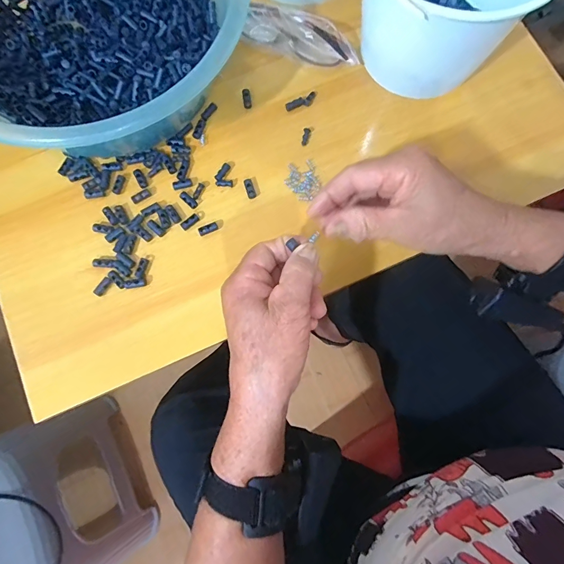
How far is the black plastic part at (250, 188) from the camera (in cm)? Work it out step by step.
Opposite edges: (247, 178), (253, 199)
True span: about 2.0 cm
Span in pixels = sqrt((253 - 247)^2 + (199 - 178)^2) = 22 px
Focal length: about 370 px
Distance from the camera = focal length * true span / span in pixels = 370 * 2.0 / 22 = 33.6 cm
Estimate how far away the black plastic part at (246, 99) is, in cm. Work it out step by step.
Opposite edges: (244, 88), (248, 109)
True span: about 2.1 cm
Span in pixels = sqrt((248 - 244)^2 + (109 - 88)^2) = 21 px
Distance from the camera = focal length * true span / span in pixels = 370 * 2.1 / 21 = 37.0 cm
